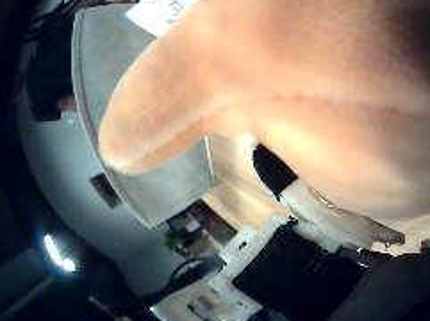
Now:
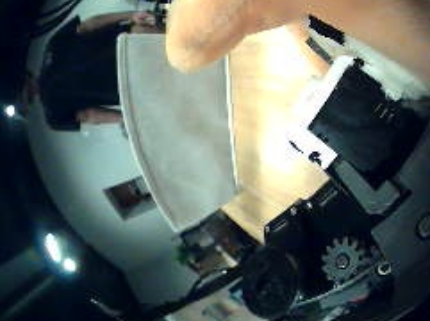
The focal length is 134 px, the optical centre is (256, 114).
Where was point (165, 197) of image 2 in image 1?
[131, 193]
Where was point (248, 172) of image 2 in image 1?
[224, 164]
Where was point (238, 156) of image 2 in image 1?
[212, 145]
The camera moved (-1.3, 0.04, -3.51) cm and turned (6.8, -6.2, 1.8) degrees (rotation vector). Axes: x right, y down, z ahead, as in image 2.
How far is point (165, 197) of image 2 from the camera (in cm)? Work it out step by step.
In image 1: (131, 193)
Lens distortion: too large to triangulate
Depth by eye ≈ 15.3 cm
